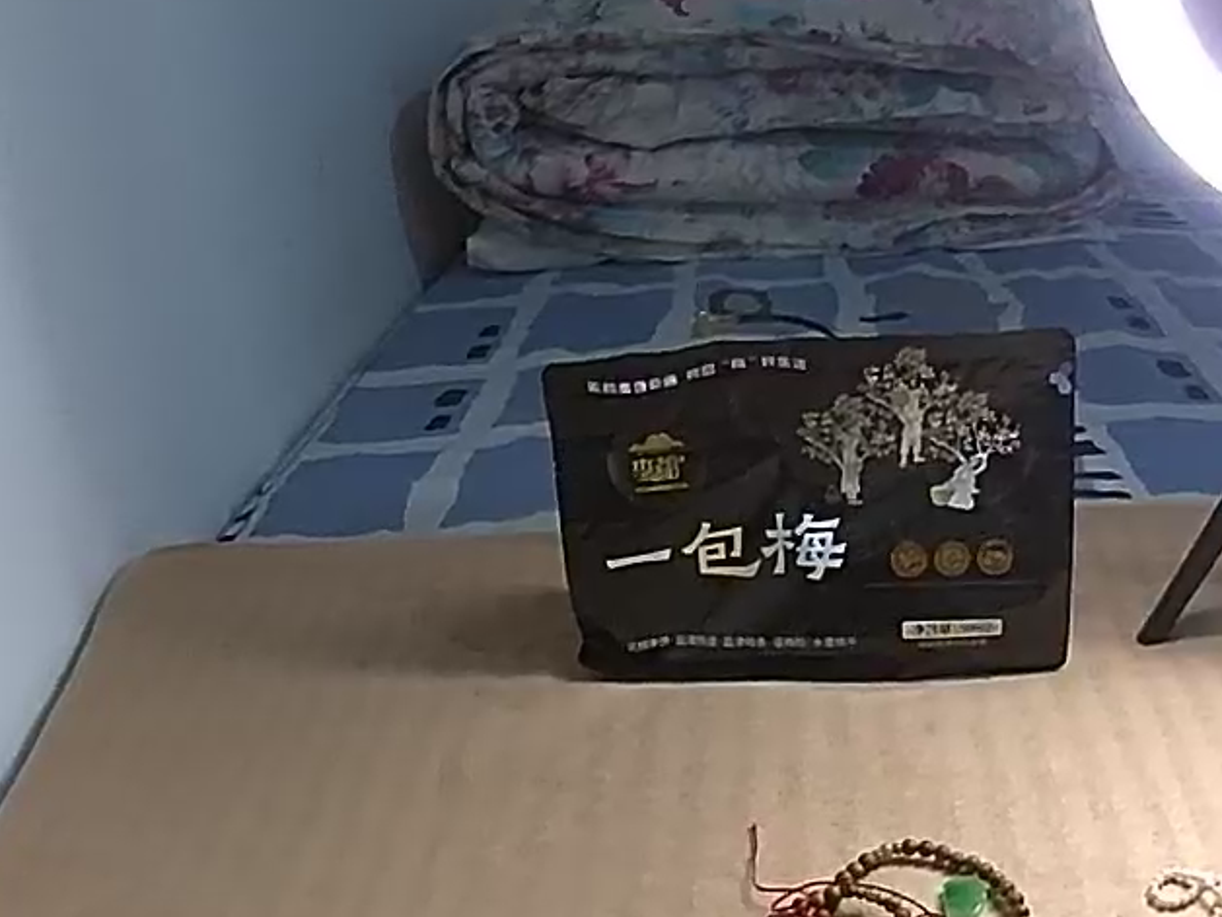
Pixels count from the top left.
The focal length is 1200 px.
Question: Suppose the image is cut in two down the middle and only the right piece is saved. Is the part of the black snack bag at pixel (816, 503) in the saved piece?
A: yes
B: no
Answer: A

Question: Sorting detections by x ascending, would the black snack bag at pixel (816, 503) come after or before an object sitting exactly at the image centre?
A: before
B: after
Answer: B

